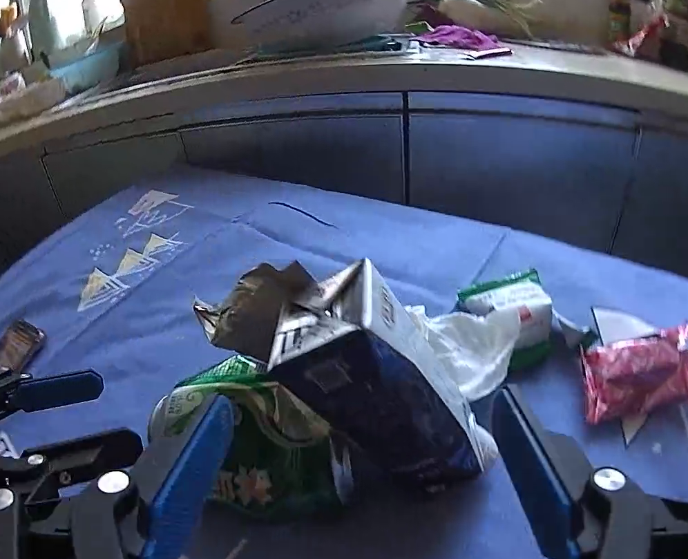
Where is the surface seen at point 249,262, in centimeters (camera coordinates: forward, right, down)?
(40.0, -9.1, -1.6)

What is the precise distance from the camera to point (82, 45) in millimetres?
1004

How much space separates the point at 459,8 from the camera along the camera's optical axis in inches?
31.04

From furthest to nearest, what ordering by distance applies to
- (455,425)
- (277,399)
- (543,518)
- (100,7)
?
(100,7) > (277,399) > (455,425) > (543,518)

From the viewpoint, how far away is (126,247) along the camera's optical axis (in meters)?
0.463

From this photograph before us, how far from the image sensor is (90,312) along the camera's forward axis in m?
0.369

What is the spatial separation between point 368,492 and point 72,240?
1.695 ft

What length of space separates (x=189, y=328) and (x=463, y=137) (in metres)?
0.476

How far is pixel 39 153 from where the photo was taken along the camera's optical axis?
0.705 meters

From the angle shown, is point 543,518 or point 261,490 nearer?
point 543,518

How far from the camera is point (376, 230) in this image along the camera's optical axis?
42.3 centimetres

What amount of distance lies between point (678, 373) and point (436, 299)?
192 millimetres

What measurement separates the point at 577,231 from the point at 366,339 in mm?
655

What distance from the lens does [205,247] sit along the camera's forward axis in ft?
1.404

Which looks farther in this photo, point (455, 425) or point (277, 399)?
point (277, 399)

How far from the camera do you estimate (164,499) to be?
2.81 inches

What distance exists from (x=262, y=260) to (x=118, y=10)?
120.3 centimetres

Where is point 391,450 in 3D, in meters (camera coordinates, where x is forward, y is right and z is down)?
(0.172, 0.020, 0.074)

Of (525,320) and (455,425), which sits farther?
(525,320)

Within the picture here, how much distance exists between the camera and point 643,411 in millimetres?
212

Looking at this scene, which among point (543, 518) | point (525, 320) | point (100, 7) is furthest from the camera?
point (100, 7)

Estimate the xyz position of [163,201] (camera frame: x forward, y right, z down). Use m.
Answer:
(0.551, -0.254, -0.110)

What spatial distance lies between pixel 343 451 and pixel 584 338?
18.0cm
